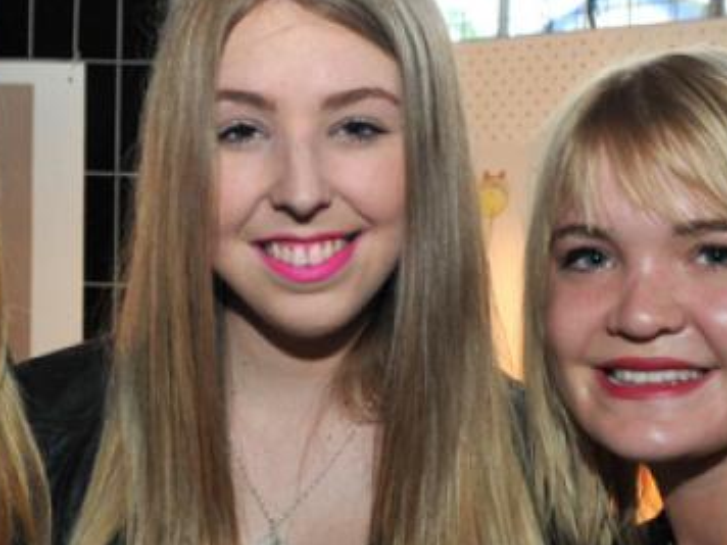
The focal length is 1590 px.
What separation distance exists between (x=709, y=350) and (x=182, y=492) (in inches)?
26.9

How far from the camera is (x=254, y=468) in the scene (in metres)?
2.15

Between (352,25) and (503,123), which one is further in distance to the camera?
(503,123)

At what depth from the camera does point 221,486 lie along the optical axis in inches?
81.0

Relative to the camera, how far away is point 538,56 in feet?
12.1

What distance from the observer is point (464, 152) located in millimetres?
2057

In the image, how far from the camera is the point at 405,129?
2.01 meters

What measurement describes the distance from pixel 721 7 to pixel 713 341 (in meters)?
7.70

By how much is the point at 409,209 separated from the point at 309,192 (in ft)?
0.50

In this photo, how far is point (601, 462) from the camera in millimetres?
2076

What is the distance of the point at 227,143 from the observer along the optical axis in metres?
2.02

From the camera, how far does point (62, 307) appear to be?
3591 mm

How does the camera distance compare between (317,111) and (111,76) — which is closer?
(317,111)

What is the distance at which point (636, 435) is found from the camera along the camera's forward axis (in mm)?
1782

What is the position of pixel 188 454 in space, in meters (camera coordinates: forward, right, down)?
(2.03, -0.22, 0.23)

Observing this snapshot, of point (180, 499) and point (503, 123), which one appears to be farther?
point (503, 123)

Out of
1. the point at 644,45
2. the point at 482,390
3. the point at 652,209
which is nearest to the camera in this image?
the point at 652,209

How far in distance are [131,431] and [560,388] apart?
556 millimetres

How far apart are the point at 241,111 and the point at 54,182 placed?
5.36 ft

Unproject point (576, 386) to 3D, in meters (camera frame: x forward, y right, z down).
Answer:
(1.87, 0.24, 0.13)

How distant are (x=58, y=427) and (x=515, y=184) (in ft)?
5.91

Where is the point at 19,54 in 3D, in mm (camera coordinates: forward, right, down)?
(3671, -797, -508)

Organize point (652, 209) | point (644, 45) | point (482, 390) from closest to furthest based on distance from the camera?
1. point (652, 209)
2. point (482, 390)
3. point (644, 45)
